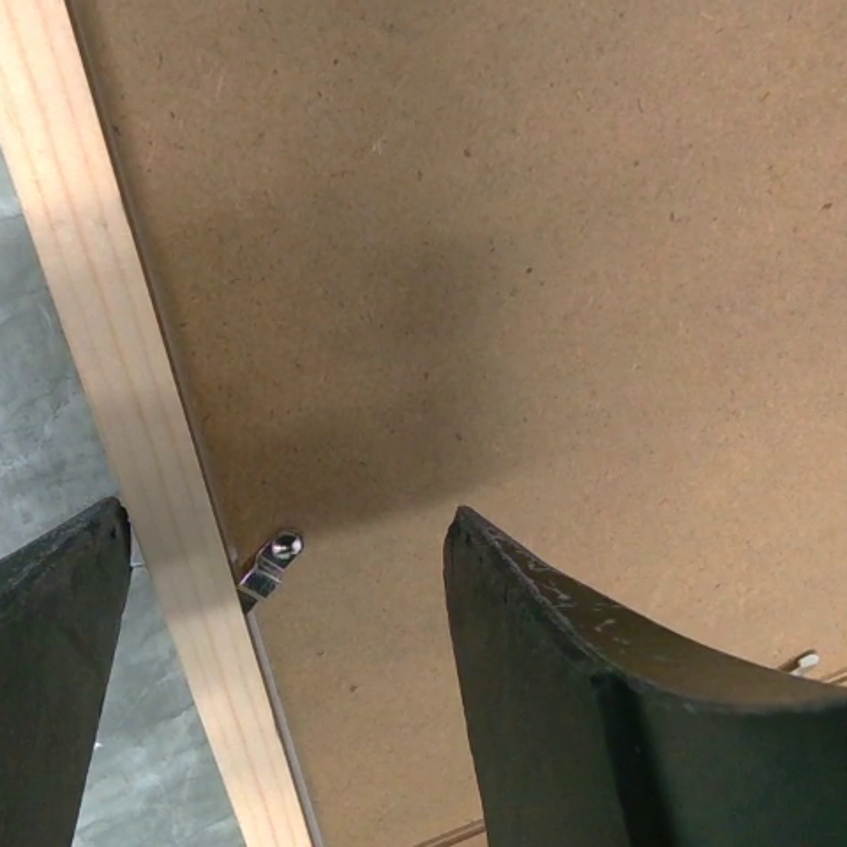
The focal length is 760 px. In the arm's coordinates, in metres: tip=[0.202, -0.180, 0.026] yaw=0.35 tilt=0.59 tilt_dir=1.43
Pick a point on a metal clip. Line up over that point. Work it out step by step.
Metal clip: at (279, 551)
Spot straight below the gripper: (270, 490)
Gap right in the picture ≈ 0.002 m
Gap up in the picture ≈ -0.013 m
Picture right, in the arm's axes = (cos(yaw), sin(yaw)) = (cos(0.35), sin(0.35)) = (0.939, 0.343)
Picture up, in the arm's axes = (-sin(yaw), cos(yaw)) = (-0.343, 0.939)
Move = gap right × picture right + gap up × picture up = 0.002 × (0.939, 0.343) + (-0.013) × (-0.343, 0.939) = (0.006, -0.012) m
New position = tip + move = (0.202, -0.180) + (0.006, -0.012) = (0.208, -0.192) m
Length of the move = √(0.006² + (-0.012)²) = 0.013 m
Lined up before the move (within 0.02 m)? 0.013 < 0.02, so yes
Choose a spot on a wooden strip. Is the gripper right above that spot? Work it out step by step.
Wooden strip: at (20, 34)
Spot straight below the gripper: (270, 490)
Gap right in the picture ≈ -0.039 m
Gap up in the picture ≈ 0.083 m
Picture right, in the arm's axes = (cos(yaw), sin(yaw)) = (cos(0.35), sin(0.35)) = (0.939, 0.343)
Picture up, in the arm's axes = (-sin(yaw), cos(yaw)) = (-0.343, 0.939)
Move = gap right × picture right + gap up × picture up = -0.039 × (0.939, 0.343) + 0.083 × (-0.343, 0.939) = (-0.065, 0.065) m
New position = tip + move = (0.202, -0.180) + (-0.065, 0.065) = (0.137, -0.115) m
Length of the move = √((-0.065)² + 0.065²) = 0.092 m
Lined up (within 0.02 m)? 0.092 ≥ 0.02, so no
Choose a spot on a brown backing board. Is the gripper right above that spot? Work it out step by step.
Brown backing board: at (607, 263)
Spot straight below the gripper: (270, 490)
Gap right in the picture ≈ 0.073 m
Gap up in the picture ≈ 0.045 m
Picture right, in the arm's axes = (cos(yaw), sin(yaw)) = (cos(0.35), sin(0.35)) = (0.939, 0.343)
Picture up, in the arm's axes = (-sin(yaw), cos(yaw)) = (-0.343, 0.939)
Move = gap right × picture right + gap up × picture up = 0.073 × (0.939, 0.343) + 0.045 × (-0.343, 0.939) = (0.053, 0.067) m
New position = tip + move = (0.202, -0.180) + (0.053, 0.067) = (0.255, -0.113) m
Length of the move = √(0.053² + 0.067²) = 0.085 m
Lined up (within 0.02 m)? 0.085 ≥ 0.02, so no
